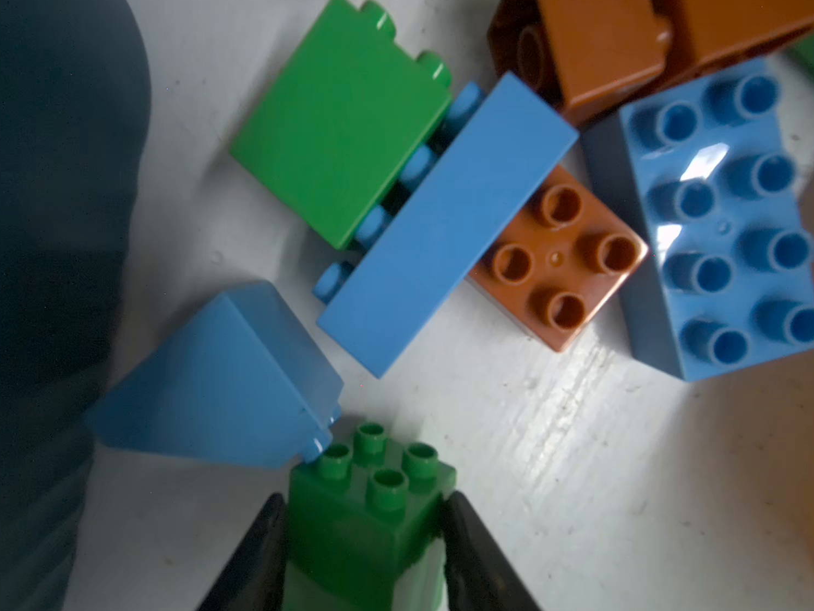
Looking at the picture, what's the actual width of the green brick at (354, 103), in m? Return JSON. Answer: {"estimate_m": 0.032}
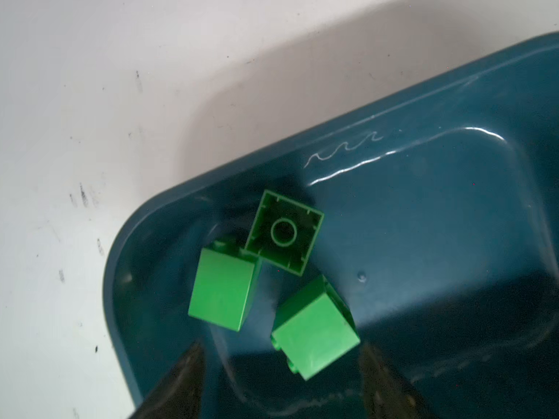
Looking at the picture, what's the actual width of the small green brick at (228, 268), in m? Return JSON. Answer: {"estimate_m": 0.034}
